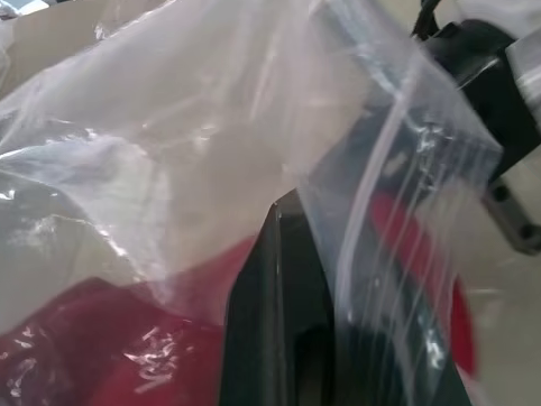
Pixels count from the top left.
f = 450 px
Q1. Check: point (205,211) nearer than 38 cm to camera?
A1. Yes.

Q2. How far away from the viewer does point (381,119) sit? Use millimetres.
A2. 107 mm.

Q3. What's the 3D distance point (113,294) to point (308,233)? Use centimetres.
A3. 8.8 cm.

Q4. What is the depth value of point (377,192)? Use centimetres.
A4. 9.1 cm.

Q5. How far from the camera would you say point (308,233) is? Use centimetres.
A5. 7.5 cm.

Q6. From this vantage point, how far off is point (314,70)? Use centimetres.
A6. 18.0 cm.

